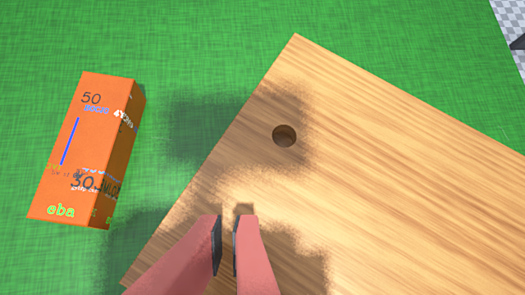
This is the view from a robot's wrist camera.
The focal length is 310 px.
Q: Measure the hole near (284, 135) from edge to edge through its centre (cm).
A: 1.5 centimetres.
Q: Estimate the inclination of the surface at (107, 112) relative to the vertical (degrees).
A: 90°.
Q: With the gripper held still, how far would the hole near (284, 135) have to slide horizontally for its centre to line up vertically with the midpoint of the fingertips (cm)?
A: 6.7 centimetres.
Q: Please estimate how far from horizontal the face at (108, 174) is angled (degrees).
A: 89°.
